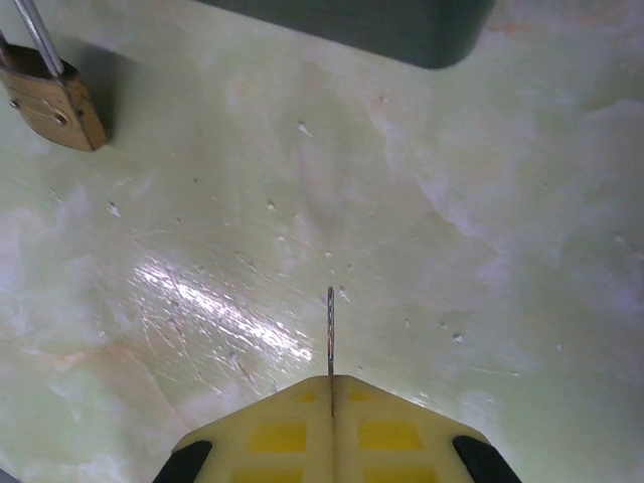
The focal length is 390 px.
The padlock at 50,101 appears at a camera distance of 11.8 cm.
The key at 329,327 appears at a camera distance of 12.8 cm.
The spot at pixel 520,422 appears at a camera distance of 11.9 cm.
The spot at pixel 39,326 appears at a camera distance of 14.8 cm.
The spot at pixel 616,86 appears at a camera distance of 10.8 cm.
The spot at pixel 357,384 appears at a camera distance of 8.4 cm.
